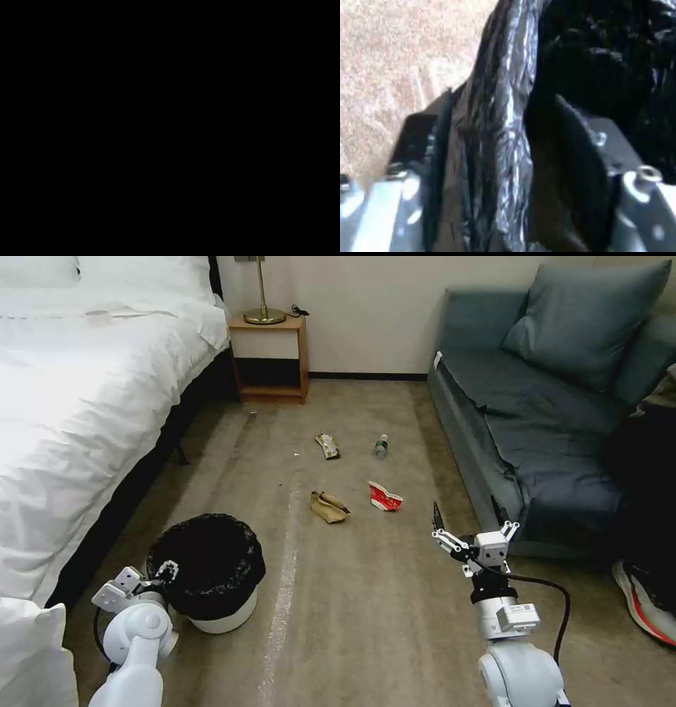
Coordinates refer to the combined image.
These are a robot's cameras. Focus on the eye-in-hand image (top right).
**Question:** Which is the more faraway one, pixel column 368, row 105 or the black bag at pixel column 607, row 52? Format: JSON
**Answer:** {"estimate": "pixel column 368, row 105"}

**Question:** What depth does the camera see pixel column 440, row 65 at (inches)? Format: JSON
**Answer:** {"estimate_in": 16.5}

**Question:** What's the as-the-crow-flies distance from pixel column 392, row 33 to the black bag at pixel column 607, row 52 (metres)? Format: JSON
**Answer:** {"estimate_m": 0.302}

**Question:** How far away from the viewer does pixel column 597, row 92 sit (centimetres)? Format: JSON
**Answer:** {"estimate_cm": 22.3}

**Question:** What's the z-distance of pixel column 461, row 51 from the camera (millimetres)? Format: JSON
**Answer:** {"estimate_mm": 448}

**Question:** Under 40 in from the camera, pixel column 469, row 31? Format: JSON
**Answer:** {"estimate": true}

